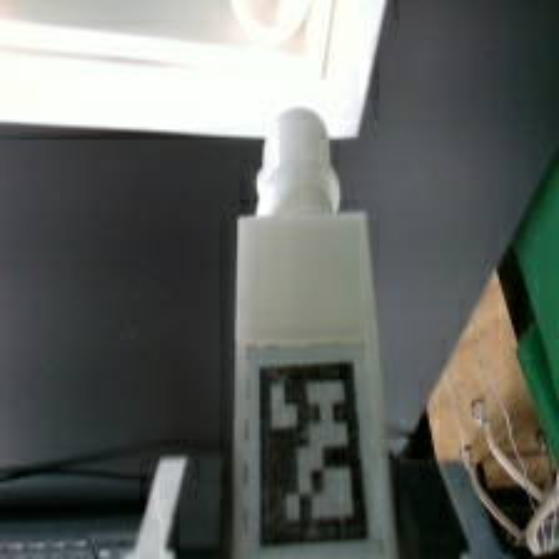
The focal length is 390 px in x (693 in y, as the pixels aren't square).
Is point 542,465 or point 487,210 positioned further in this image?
point 542,465

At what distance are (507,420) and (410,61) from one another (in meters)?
2.433

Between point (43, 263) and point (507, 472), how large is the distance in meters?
2.731

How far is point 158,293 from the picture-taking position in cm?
28.0

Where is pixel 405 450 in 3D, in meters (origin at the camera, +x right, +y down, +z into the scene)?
(0.140, 0.113, 0.453)

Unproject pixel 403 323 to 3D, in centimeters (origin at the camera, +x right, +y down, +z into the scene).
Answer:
(9.9, 2.2, 32.7)

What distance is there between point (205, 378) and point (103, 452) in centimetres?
12.7

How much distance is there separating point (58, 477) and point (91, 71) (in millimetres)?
325

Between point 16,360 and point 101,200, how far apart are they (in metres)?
0.132

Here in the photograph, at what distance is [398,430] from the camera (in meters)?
0.425

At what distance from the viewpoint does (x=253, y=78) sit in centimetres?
17.5

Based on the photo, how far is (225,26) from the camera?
171mm

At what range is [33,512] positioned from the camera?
1.436 ft

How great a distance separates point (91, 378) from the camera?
0.323 m

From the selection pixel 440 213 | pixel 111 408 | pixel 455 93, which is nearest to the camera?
pixel 455 93

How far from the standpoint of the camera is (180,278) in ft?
0.900

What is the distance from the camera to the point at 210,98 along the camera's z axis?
0.176m

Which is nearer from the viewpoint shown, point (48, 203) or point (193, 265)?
point (48, 203)

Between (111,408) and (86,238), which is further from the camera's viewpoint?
(111,408)

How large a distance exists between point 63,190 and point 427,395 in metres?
0.331

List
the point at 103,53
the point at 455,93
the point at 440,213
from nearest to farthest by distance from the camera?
1. the point at 103,53
2. the point at 455,93
3. the point at 440,213

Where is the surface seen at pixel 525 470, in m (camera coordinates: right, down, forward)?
(1.453, 0.660, 2.375)

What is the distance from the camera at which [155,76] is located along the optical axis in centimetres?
16.9
